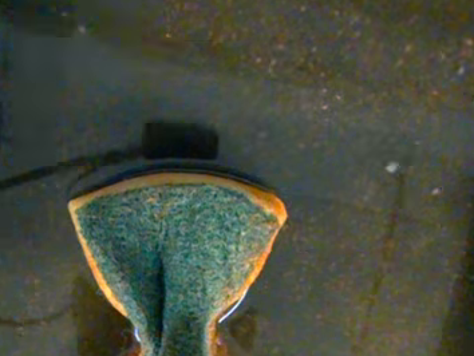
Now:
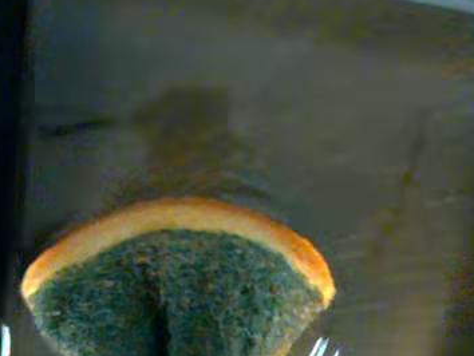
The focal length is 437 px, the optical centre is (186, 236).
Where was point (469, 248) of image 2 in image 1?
[468, 242]
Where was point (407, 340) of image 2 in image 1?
[406, 346]
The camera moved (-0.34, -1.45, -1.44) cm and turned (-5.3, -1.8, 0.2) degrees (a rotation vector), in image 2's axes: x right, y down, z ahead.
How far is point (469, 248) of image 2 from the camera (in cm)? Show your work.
Match in image 1: (468, 242)
Lens distortion: small
Without the rotation = (468, 242) rotated by (5.3, 1.8, -0.2) degrees = (489, 200)
Shift in y = 200 - 248 = -48 px
Pixels from centre = 200 - 236 = -36 px
Depth = (focal length × move down - pixels from centre × move ahead) / shift = (437 × (-1.45) - (-36) × (-1.44)) / (-48) = (-633.65 - 51.84) / (-48) = -685.49 / (-48) = 14.3 cm
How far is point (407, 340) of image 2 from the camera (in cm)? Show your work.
Match in image 1: (406, 346)
Lens distortion: small
Without the rotation = (406, 346) rotated by (5.3, 1.8, -0.2) degrees = (419, 305)
Shift in y = 305 - 340 = -35 px
Pixels from centre = 305 - 236 = 69 px
Depth = (focal length × move down - pixels from centre × move ahead) / shift = (437 × (-1.45) - 69 × (-1.44)) / (-35) = (-633.65 - (-99.36)) / (-35) = -534.29 / (-35) = 15.3 cm
